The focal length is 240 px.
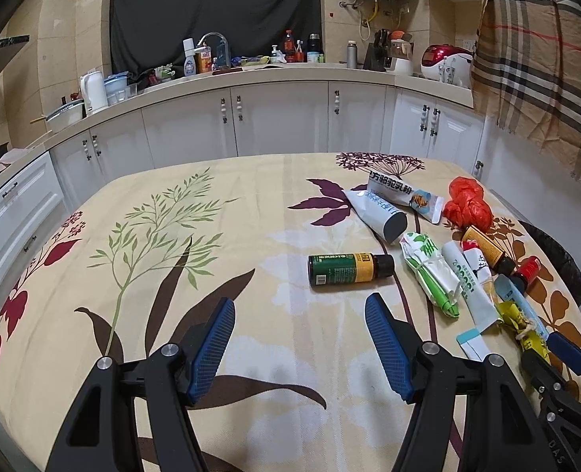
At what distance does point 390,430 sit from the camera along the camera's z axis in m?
0.100

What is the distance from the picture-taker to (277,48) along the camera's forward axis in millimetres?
1245

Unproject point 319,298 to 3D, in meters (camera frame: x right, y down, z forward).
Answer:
(0.022, 0.049, 0.184)

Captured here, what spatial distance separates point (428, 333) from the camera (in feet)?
0.490

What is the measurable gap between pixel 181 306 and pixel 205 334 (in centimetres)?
11.1

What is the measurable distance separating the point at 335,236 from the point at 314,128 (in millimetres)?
972

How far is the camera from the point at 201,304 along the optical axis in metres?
0.181

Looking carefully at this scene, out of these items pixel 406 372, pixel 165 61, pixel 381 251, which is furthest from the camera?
pixel 165 61

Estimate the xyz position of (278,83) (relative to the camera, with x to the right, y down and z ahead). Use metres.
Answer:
(-0.060, -0.665, 0.911)

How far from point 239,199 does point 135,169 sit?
1.050m

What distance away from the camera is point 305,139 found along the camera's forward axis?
109.6cm

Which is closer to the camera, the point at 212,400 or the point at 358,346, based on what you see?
the point at 212,400

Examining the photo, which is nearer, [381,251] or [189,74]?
[381,251]

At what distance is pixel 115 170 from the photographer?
98.9cm

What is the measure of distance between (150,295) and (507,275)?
344 millimetres

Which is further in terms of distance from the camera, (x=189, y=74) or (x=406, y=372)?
(x=189, y=74)

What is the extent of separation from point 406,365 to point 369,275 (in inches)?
4.69

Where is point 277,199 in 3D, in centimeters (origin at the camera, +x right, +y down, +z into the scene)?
(-1.7, -4.6, 30.3)

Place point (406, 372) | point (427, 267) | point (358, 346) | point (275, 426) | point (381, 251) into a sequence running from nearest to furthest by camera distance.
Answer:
point (406, 372)
point (275, 426)
point (358, 346)
point (427, 267)
point (381, 251)

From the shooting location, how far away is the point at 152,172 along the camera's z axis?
431 millimetres

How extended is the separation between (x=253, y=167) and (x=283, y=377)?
33.4 cm

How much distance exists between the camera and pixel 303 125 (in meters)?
1.051

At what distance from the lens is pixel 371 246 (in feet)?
0.744
